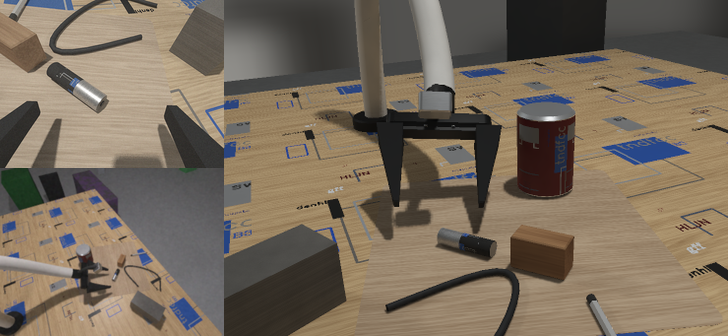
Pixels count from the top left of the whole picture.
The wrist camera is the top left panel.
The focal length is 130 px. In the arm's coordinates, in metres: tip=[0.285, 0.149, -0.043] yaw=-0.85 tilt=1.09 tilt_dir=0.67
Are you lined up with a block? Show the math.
Block: at (20, 44)
Spot straight below the gripper: (100, 124)
Error right in the picture ≈ -0.080 m
Error up in the picture ≈ 0.060 m
Picture right, in the arm's axes = (cos(yaw), sin(yaw)) = (cos(-0.85), sin(-0.85)) = (0.660, -0.751)
Picture up, in the arm's axes = (-sin(yaw), cos(yaw)) = (0.751, 0.660)
Move = error right × picture right + error up × picture up = -0.080 × (0.660, -0.751) + 0.060 × (0.751, 0.660) = (-0.008, 0.100) m
New position = tip + move = (0.285, 0.149) + (-0.008, 0.100) = (0.277, 0.249) m
Distance to move = √((-0.008)² + 0.100²) = 0.100 m
Lined up (within 0.02 m)? 0.100 ≥ 0.02, so no
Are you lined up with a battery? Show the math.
Battery: at (77, 86)
Spot straight below the gripper: (100, 124)
Error right in the picture ≈ -0.025 m
Error up in the picture ≈ 0.030 m
Picture right, in the arm's axes = (cos(yaw), sin(yaw)) = (cos(-0.85), sin(-0.85)) = (0.660, -0.751)
Picture up, in the arm's axes = (-sin(yaw), cos(yaw)) = (0.751, 0.660)
Move = error right × picture right + error up × picture up = -0.025 × (0.660, -0.751) + 0.030 × (0.751, 0.660) = (0.006, 0.039) m
New position = tip + move = (0.285, 0.149) + (0.006, 0.039) = (0.291, 0.188) m
Distance to move = √(0.006² + 0.039²) = 0.039 m
Lined up (within 0.02 m)? 0.039 ≥ 0.02, so no
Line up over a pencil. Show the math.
Pencil: at (17, 9)
Spot straight below the gripper: (100, 124)
Error right in the picture ≈ -0.133 m
Error up in the picture ≈ 0.159 m
Picture right, in the arm's axes = (cos(yaw), sin(yaw)) = (cos(-0.85), sin(-0.85)) = (0.660, -0.751)
Picture up, in the arm's axes = (-sin(yaw), cos(yaw)) = (0.751, 0.660)
Move = error right × picture right + error up × picture up = -0.133 × (0.660, -0.751) + 0.159 × (0.751, 0.660) = (0.032, 0.205) m
New position = tip + move = (0.285, 0.149) + (0.032, 0.205) = (0.317, 0.354) m
Distance to move = √(0.032² + 0.205²) = 0.207 m
Lined up before moving (within 0.02 m)? 0.207 ≥ 0.02, so no
